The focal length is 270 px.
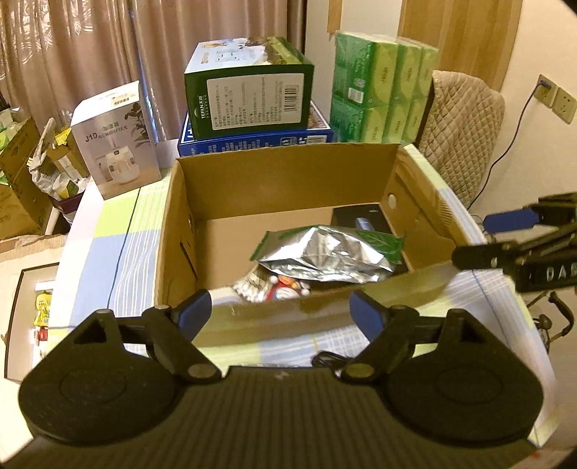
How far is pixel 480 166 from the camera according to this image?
2.536 ft

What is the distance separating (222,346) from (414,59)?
594 millimetres

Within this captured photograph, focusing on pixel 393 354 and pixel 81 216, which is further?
pixel 81 216

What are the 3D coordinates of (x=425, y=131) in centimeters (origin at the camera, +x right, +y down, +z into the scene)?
(39.3, -27.7, 63.9)

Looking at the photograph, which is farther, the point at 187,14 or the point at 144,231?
the point at 187,14

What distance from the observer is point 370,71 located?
1.274 feet

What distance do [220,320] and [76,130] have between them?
0.384m

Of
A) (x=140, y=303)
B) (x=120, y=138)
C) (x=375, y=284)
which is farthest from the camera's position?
(x=120, y=138)

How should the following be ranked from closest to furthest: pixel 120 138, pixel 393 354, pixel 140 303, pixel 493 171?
pixel 393 354 < pixel 140 303 < pixel 120 138 < pixel 493 171

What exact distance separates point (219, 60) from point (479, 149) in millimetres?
861

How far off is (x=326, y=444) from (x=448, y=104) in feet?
2.675

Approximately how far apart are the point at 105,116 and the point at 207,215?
0.787ft

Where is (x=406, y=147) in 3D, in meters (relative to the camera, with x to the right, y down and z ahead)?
(0.306, -0.208, 0.602)

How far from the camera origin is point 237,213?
0.417 metres

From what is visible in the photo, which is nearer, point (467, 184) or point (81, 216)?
point (81, 216)

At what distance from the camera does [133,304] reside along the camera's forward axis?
0.325 m

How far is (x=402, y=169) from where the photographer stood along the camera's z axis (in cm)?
37.6

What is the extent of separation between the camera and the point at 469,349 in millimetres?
61

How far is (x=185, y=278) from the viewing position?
294mm

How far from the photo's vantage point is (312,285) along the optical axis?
31.8cm

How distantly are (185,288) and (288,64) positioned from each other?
0.336m

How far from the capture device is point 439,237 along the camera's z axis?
1.012 feet

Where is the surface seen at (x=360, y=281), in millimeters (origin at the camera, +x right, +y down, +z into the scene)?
(84, 55, 287)
